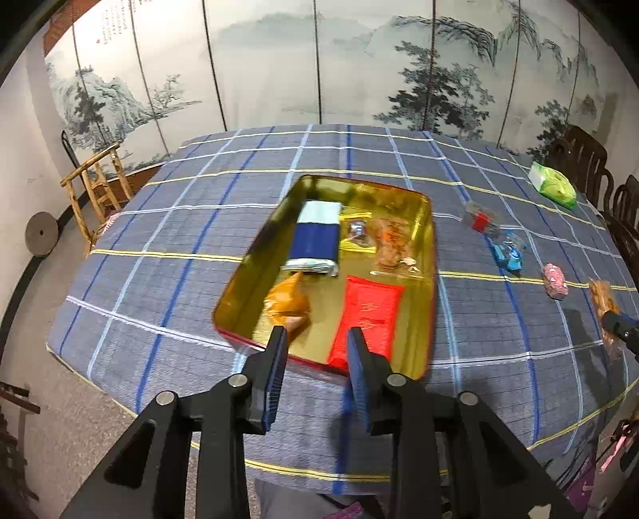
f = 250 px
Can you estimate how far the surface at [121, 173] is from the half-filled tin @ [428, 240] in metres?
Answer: 1.343 m.
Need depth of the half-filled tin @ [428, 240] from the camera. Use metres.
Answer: 0.251 m.
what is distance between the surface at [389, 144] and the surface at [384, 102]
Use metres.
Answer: 0.637 m.
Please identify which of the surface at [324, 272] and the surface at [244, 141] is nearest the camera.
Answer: The surface at [324, 272].
